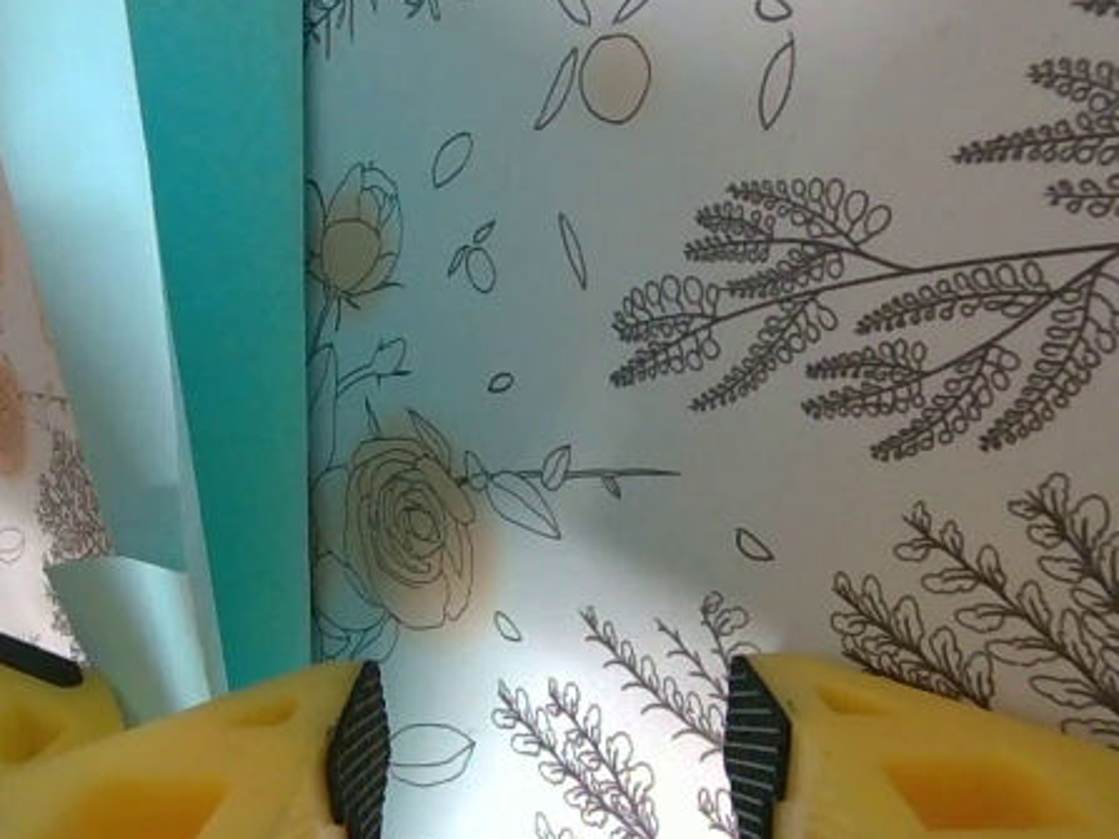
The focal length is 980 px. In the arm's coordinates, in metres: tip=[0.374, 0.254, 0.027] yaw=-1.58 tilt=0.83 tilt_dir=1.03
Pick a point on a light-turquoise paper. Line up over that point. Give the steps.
Light-turquoise paper: pixel (231, 236)
Where the gripper would land: (652, 657)
Error right in the picture ≈ -0.072 m
Error up in the picture ≈ 0.047 m
Picture right, in the arm's axes = (cos(yaw), sin(yaw)) = (cos(-1.58), sin(-1.58)) = (-0.009, -1.000)
Picture up, in the arm's axes = (-sin(yaw), cos(yaw)) = (1.000, -0.009)
Move = error right × picture right + error up × picture up = -0.072 × (-0.009, -1.000) + 0.047 × (1.000, -0.009) = (0.048, 0.072) m
Target = tip + move = (0.374, 0.254) + (0.048, 0.072) = (0.422, 0.326) m
Length of the move = √(0.048² + 0.072²) = 0.087 m
Lined up to begin with (within 0.02 m)? 0.087 ≥ 0.02, so no
